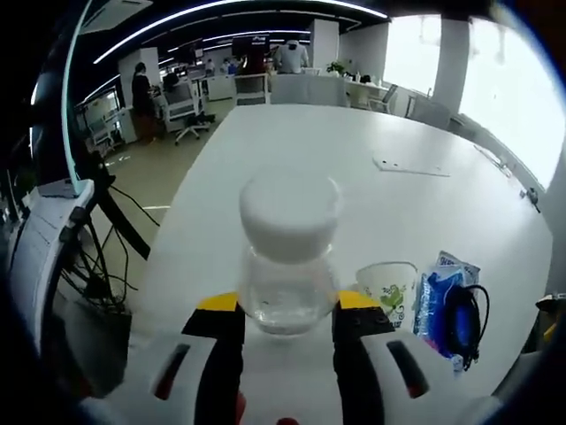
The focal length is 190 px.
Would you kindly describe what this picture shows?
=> A gripper holds a clear object with a white top over a white table in an office, with a paper cup, a blue packet and a black cable nearby and people in the background.
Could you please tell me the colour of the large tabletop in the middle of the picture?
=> White
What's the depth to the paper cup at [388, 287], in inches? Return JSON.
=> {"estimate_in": 5.7}
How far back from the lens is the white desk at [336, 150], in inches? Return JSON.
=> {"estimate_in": 17.9}
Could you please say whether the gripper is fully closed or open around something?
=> Open around an object
